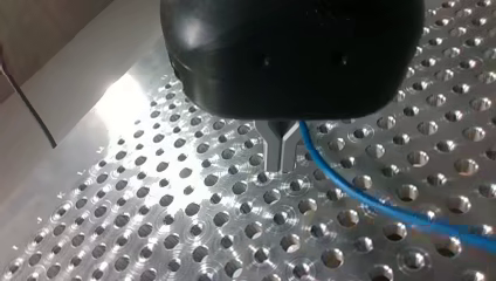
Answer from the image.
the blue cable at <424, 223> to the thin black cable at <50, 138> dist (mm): 307
